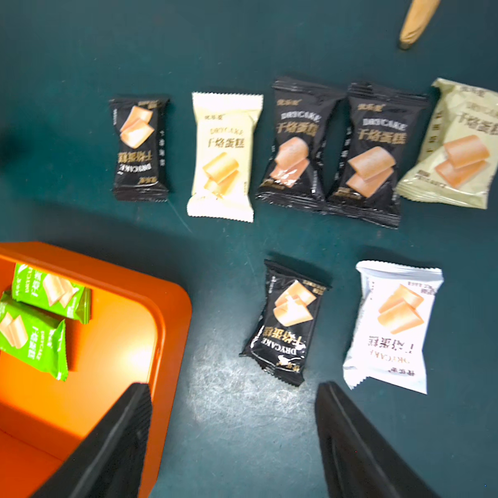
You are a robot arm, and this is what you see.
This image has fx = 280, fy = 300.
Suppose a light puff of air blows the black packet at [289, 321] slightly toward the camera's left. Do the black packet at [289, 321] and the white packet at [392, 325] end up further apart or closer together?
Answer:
Further apart.
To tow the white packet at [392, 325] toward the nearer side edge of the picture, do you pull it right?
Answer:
Yes.
